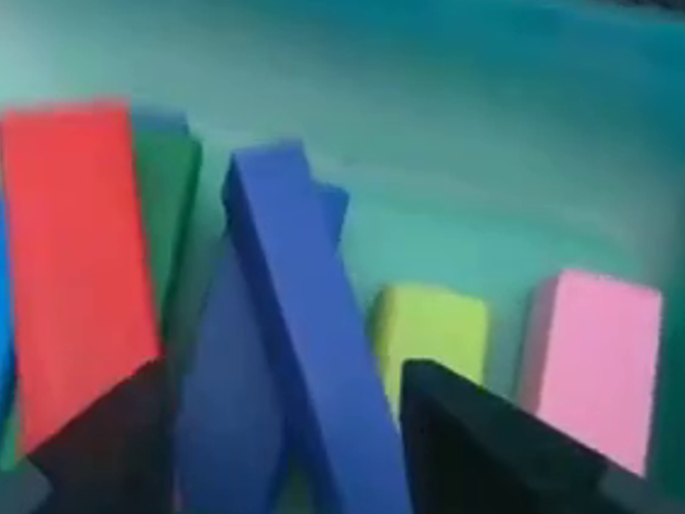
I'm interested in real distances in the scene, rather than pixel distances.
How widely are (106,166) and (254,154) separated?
0.097 ft

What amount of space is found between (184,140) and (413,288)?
0.061 meters

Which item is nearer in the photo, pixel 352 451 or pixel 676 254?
pixel 352 451

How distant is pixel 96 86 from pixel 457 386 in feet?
0.433

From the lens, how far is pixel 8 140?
0.138m

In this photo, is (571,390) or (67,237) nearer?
(67,237)

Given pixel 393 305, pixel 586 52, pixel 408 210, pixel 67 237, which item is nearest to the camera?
pixel 67 237

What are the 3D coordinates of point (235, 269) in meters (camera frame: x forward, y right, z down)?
(0.161, -0.022, 0.002)

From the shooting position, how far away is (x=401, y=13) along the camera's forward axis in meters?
0.152

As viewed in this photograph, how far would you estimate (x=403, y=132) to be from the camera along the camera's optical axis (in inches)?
7.76

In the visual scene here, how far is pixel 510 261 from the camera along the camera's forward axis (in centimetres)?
20.1

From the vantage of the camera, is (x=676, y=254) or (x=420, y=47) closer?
(x=420, y=47)

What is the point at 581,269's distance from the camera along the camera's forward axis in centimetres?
20.4

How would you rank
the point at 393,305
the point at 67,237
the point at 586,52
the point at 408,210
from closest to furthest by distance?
the point at 67,237 < the point at 586,52 < the point at 393,305 < the point at 408,210

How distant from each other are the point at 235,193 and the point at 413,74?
0.158 ft

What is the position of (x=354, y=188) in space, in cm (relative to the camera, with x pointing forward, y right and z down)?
(19.8, 0.2, -1.7)

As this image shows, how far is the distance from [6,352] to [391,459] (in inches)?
3.12

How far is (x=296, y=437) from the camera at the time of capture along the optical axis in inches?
6.02

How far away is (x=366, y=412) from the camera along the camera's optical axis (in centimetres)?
14.6

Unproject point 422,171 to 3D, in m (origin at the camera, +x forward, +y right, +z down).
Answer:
(0.203, 0.019, -0.021)

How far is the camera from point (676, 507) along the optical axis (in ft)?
0.233

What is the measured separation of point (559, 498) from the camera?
7.1cm

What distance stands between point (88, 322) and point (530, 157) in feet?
0.381
